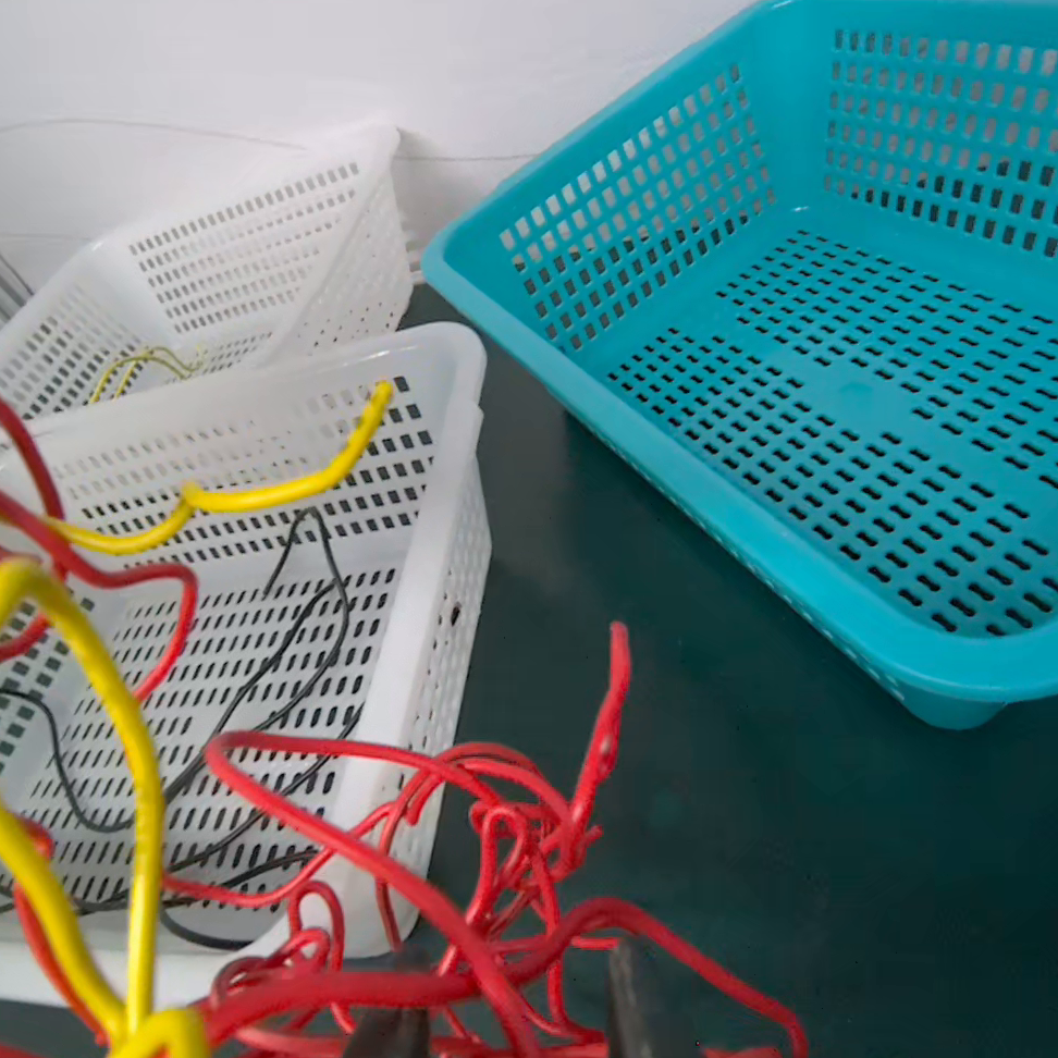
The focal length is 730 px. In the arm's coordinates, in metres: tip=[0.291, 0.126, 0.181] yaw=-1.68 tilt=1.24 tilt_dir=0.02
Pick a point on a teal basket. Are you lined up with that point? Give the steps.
Teal basket: at (1008, 290)
Where the gripper would land if it went straight down: (511, 988)
Gap right in the picture ≈ 0.209 m
Gap up in the picture ≈ 0.324 m
Picture right, in the arm's axes = (cos(yaw), sin(yaw)) = (cos(-1.68), sin(-1.68)) = (-0.109, -0.994)
Picture up, in the arm's axes = (-sin(yaw), cos(yaw)) = (0.994, -0.109)
Move = gap right × picture right + gap up × picture up = 0.209 × (-0.109, -0.994) + 0.324 × (0.994, -0.109) = (0.299, -0.243) m
Goal = tip + move = (0.291, 0.126) + (0.299, -0.243) = (0.590, -0.117) m
Length of the move = √(0.299² + (-0.243)²) = 0.385 m
Lined up (within 0.02 m)? 0.385 ≥ 0.02, so no
